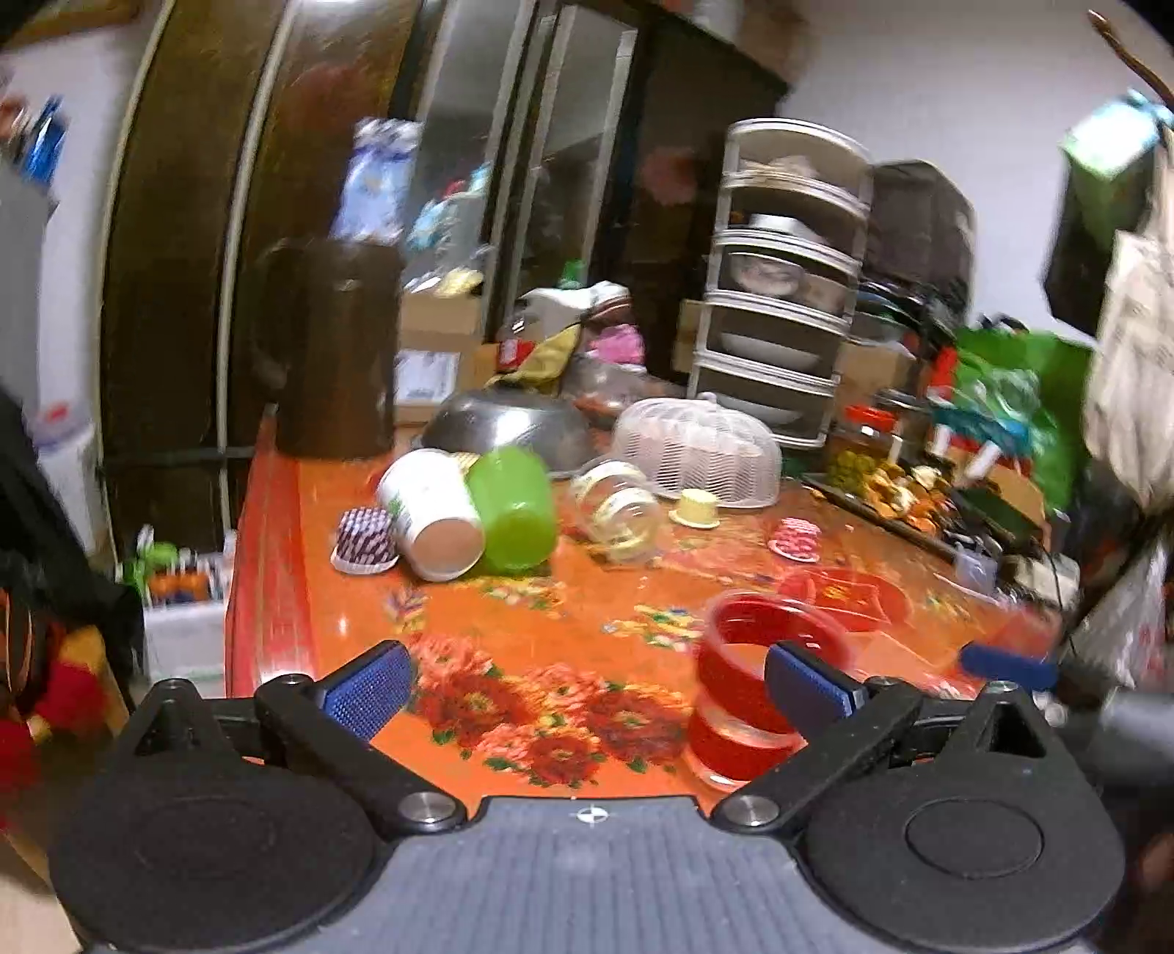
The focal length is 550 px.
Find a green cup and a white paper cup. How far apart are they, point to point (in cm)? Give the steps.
Green cup: at (513, 505), depth ≈ 37.1 cm
White paper cup: at (434, 514), depth ≈ 34.0 cm
Difference in the image plane ≈ 4.8 cm
Depth difference = 37.1 - 34.0 = 3.1 cm
Total distance = sqrt(difference in the image plane^2 + depth difference^2) = sqrt(4.8^2 + 3.1^2) = 5.7 cm
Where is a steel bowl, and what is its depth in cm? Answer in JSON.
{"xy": [507, 430], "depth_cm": 61.4}
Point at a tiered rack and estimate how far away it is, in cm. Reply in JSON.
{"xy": [785, 293], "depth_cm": 69.9}
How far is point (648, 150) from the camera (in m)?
1.237
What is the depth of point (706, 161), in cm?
135.2
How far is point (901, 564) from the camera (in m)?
0.536
